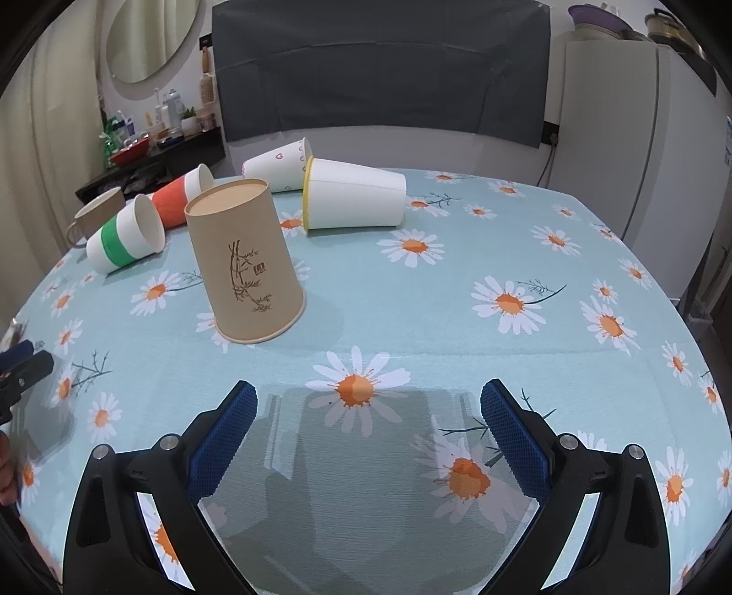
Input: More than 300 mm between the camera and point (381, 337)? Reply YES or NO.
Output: NO.
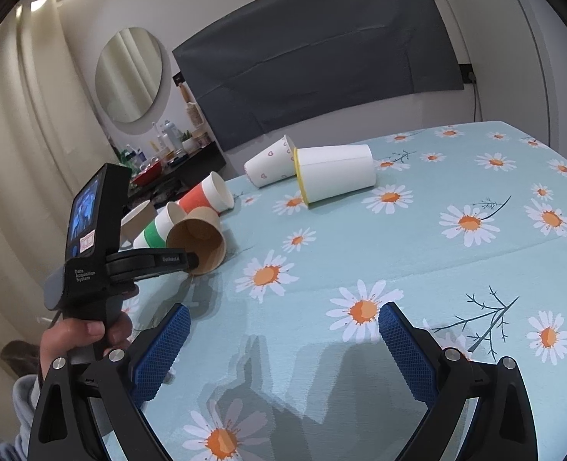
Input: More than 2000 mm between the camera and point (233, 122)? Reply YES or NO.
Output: NO.
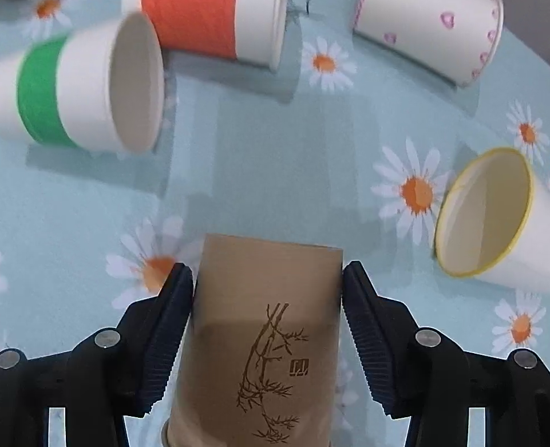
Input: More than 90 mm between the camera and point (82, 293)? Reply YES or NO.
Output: YES.
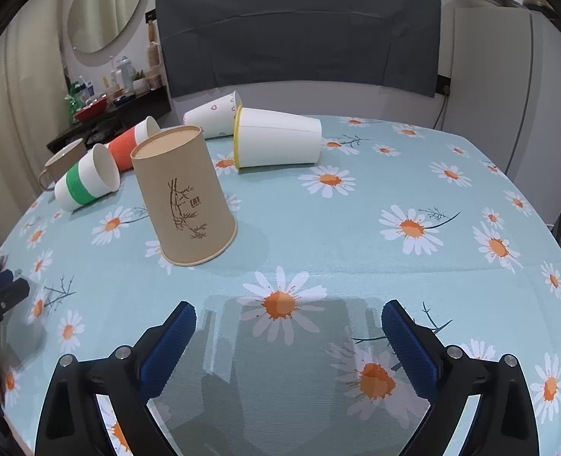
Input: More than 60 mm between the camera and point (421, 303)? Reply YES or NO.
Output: YES.
